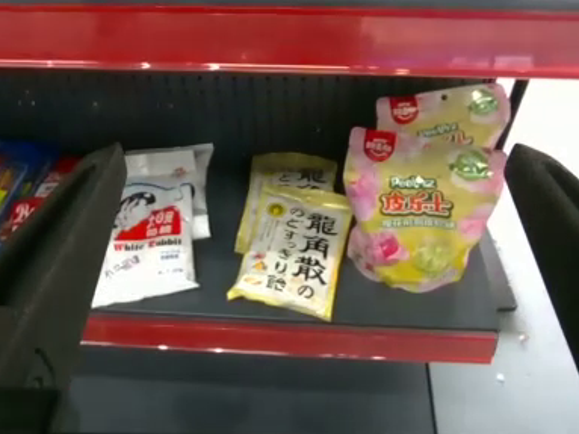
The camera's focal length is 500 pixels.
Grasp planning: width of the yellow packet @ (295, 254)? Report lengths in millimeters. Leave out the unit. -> 120
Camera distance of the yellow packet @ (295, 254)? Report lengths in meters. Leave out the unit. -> 0.66
